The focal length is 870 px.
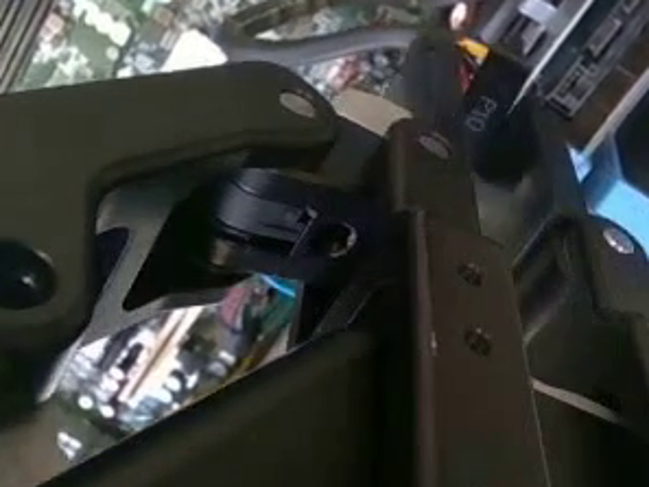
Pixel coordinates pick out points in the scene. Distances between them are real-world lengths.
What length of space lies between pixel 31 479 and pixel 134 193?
0.031 metres

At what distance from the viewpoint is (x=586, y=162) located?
0.703ft

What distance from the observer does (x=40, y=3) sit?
37.1 centimetres

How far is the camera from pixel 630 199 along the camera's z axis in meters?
0.212

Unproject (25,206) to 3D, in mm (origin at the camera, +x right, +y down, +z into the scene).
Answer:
(-26, -3, 80)

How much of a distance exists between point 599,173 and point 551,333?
115 mm

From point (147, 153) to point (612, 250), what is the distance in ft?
0.216

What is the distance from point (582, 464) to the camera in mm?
87

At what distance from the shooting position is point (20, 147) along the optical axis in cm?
8.6

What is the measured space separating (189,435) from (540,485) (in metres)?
0.029

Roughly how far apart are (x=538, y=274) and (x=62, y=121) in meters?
0.069

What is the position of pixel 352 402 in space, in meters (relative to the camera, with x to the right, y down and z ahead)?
(0.003, 0.015, 0.083)

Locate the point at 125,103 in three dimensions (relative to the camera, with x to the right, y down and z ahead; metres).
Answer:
(-0.021, -0.015, 0.097)

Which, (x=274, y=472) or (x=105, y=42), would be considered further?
(x=105, y=42)

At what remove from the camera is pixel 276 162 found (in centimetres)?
10.7

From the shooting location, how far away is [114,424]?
45.6 cm

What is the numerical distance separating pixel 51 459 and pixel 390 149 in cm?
6.0

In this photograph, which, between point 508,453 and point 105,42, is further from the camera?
point 105,42

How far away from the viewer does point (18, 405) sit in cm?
7.5

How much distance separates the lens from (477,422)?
0.076 meters
